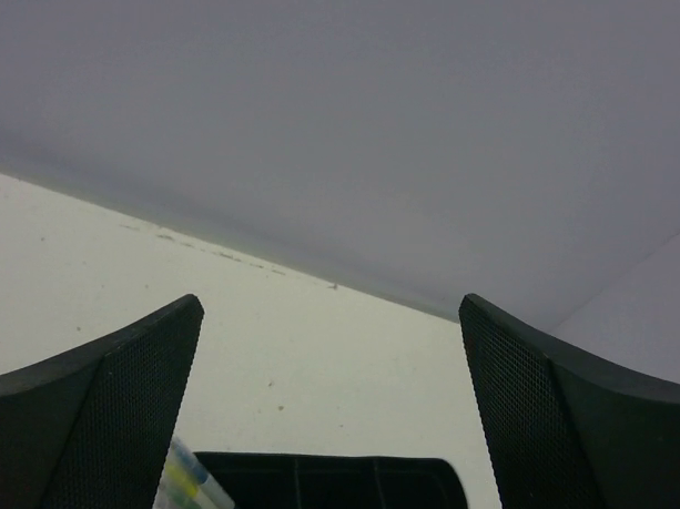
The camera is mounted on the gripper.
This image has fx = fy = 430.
The actual distance between the spot at <566, 273> and the spot at <393, 59> is close to 507 millimetres.
The camera is separated from the spot at <393, 59> by 450 millimetres.
The straight-line distance between the spot at <579, 270> and the spot at <224, 321> is 608 millimetres.
The spot at <48, 268> and the spot at <249, 53> sit about 280 millimetres from each other.
Comparing how far the spot at <224, 321> and the spot at <566, 273> are from the camera, the nearer is the spot at <224, 321>.
The nearer to the camera, of the spot at <249, 53> and the spot at <579, 270>, is the spot at <249, 53>.
From the lens, the spot at <346, 33> is about 427 millimetres away.
